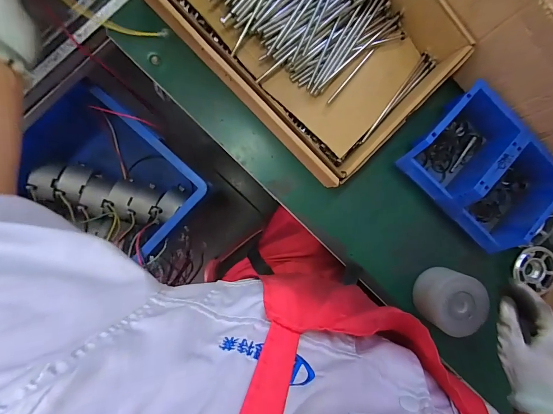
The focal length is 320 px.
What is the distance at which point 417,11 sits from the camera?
0.44m

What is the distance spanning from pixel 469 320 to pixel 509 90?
0.33 meters

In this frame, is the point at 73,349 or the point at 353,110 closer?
the point at 73,349

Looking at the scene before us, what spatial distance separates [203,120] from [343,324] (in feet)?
1.14

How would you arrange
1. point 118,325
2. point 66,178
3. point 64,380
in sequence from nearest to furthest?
point 64,380 → point 118,325 → point 66,178

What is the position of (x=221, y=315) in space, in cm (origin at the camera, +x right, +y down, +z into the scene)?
(-4.2, 8.5, 25.9)

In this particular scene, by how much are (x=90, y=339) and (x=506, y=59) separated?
53.6 centimetres

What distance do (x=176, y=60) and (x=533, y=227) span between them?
554 millimetres

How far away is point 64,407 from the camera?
16.5 cm

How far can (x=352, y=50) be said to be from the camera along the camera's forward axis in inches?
16.98

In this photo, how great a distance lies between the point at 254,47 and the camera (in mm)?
433

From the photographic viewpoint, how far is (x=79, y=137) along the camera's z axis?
689 millimetres

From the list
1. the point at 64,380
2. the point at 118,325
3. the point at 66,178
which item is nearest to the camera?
the point at 64,380

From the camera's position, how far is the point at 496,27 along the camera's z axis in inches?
14.91

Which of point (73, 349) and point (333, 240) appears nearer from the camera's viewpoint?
point (73, 349)

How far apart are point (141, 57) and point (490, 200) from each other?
1.879ft

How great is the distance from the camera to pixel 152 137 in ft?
1.88

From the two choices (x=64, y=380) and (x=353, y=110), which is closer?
(x=64, y=380)

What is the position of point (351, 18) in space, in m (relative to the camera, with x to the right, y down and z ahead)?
(0.103, -0.256, 0.432)

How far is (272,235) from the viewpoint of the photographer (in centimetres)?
66.1

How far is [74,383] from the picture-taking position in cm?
17.6

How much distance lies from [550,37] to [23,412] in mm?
543

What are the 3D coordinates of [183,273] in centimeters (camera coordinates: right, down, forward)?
(-22.7, 16.6, 82.8)
